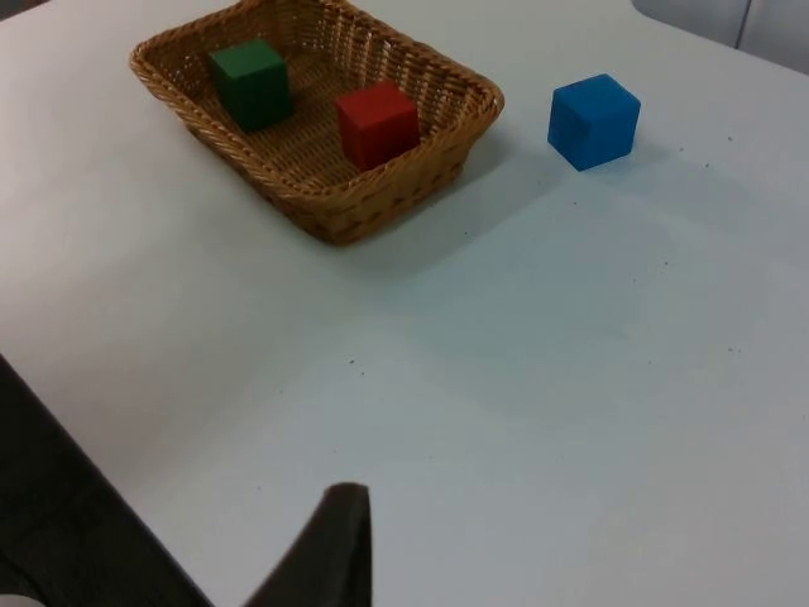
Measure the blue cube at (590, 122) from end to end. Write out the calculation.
True size ≈ 7.6 cm
Endpoints: (548, 136), (640, 106)
Size in the image = √((640 - 548)² + (136 - 106)²) = 97 px
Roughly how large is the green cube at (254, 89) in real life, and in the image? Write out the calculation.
True size ≈ 7.0 cm
Endpoints: (241, 45), (266, 127)
Size in the image = √((266 - 241)² + (127 - 45)²) = 86 px
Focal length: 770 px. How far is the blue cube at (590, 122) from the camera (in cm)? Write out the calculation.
Distance = focal length · true size / size in the image = 770 · 7.6 / 97 = 60.3 cm
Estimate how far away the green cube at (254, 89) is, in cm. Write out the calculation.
Distance = focal length · true size / size in the image = 770 · 7.0 / 86 = 62.7 cm
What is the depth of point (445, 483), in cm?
44.2
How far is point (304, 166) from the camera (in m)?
0.629
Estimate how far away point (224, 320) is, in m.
0.534
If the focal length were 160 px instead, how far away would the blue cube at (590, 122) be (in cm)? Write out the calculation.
Distance = focal length · true size / size in the image = 160 · 7.6 / 97 = 12.5 cm
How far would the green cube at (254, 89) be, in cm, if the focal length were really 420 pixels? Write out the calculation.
Distance = focal length · true size / size in the image = 420 · 7.0 / 86 = 34.2 cm
